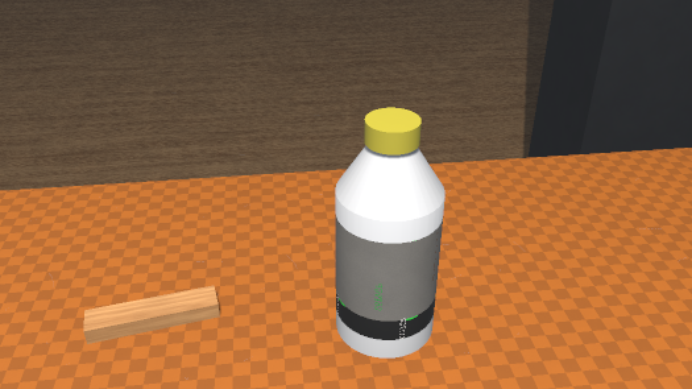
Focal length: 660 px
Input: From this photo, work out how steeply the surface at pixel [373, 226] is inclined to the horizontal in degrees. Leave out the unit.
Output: 89
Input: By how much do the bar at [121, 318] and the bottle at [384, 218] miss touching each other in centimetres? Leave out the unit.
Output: 7.5
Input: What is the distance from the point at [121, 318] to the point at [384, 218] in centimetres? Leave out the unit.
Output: 18.5
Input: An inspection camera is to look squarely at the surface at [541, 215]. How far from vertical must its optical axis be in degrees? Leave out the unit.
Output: 0
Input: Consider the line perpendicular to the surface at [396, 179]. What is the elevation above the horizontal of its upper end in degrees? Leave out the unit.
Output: 32
